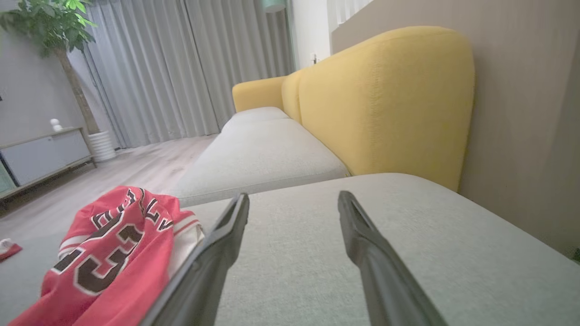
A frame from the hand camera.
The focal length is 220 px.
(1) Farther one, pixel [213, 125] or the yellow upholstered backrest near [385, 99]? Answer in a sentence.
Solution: Between pixel [213, 125] and the yellow upholstered backrest near [385, 99], the object deeper in the scene is pixel [213, 125].
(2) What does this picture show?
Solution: A gripper reaches over a sofa with grey cushions and a yellow backrest, with a crumpled red piece of clothing with lettering lying at the left, in a room with a potted plant.
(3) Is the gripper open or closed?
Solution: The gripper is open.
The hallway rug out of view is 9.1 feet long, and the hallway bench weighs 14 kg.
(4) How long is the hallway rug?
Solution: The hallway rug is 9.1 feet long.
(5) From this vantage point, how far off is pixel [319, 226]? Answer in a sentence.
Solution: Judging by eye, pixel [319, 226] is 332 millimeters from the camera.
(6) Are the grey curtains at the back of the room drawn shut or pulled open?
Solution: Drawn shut
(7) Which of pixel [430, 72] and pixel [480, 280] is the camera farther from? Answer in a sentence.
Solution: Looking at pixel [430, 72] and pixel [480, 280], the one further back is pixel [430, 72].
